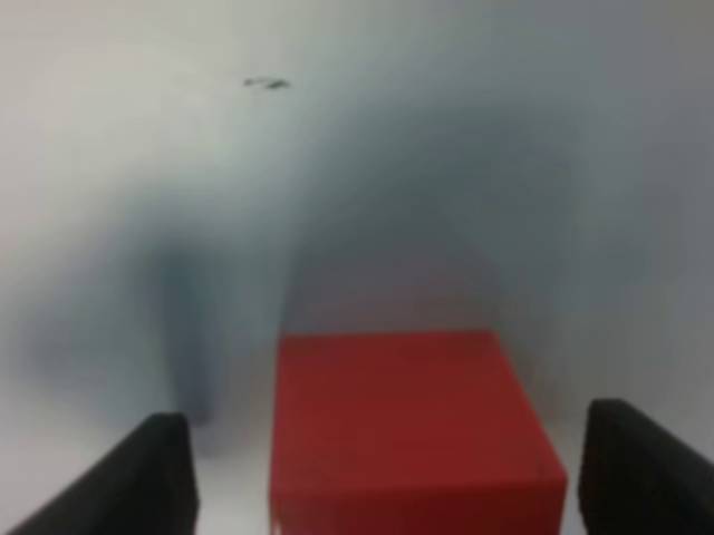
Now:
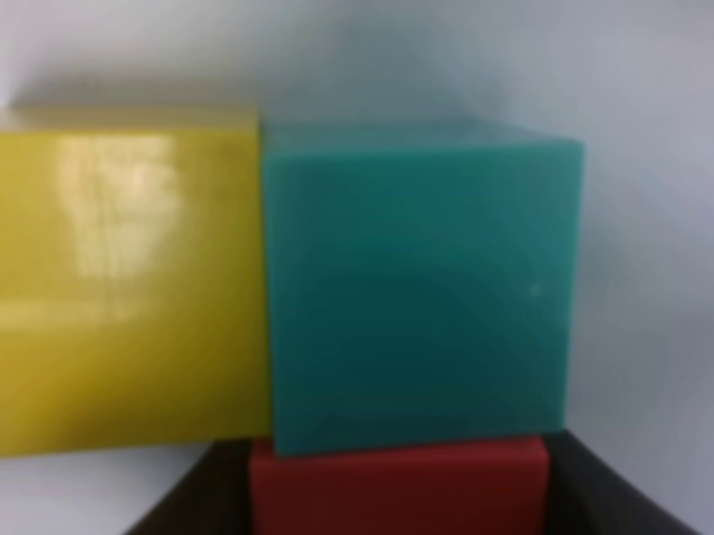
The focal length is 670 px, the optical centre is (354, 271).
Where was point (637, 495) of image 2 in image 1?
on the gripper
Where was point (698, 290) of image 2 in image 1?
out of view
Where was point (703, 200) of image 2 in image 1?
out of view
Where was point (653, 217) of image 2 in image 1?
out of view
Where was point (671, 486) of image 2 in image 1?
out of view
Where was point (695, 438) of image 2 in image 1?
out of view
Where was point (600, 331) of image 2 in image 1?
out of view
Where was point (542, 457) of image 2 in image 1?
on the gripper
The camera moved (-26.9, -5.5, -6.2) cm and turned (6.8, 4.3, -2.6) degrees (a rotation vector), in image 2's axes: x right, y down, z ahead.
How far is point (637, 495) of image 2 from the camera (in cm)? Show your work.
Same point in image 1: it moves with the camera, so can't triangulate
Depth ≈ 8.6 cm
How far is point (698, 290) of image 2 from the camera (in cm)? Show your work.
Same point in image 1: out of view, so can't triangulate
Depth ≈ 14.1 cm
